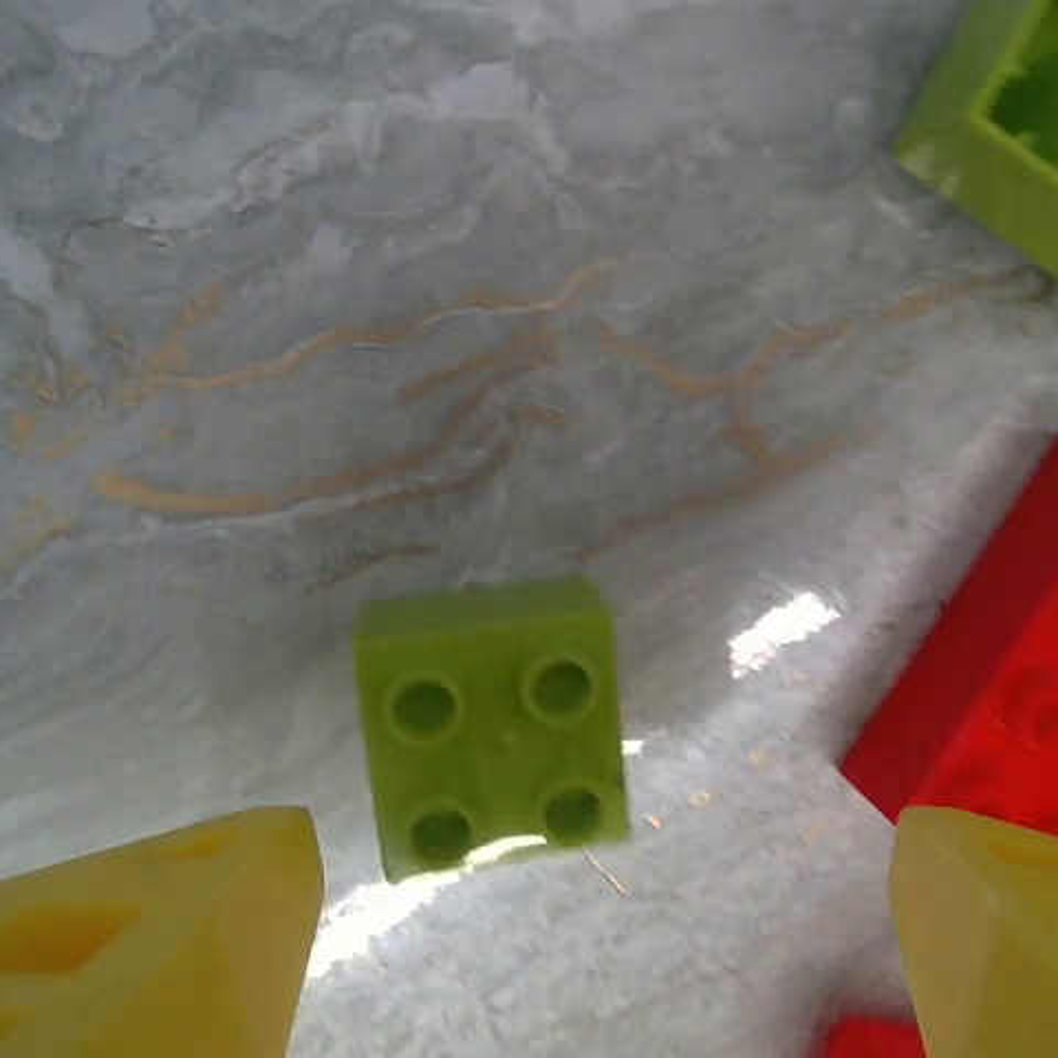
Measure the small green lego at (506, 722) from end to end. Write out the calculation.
Actual span ≈ 3.0 cm
Edges: (365, 743), (618, 707)
Span in the image = √((618 − 365)² + (743 − 707)²) = 256 px
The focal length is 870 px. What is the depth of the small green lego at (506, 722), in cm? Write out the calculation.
Depth = focal length × actual span ÷ span in the image = 870 × 3.0 ÷ 256 = 10.2 cm
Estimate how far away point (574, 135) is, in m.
0.113
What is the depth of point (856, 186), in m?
0.121
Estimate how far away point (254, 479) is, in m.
0.113
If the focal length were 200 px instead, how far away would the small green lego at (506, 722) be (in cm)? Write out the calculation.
Depth = focal length × actual span ÷ span in the image = 200 × 3.0 ÷ 256 = 2.3 cm
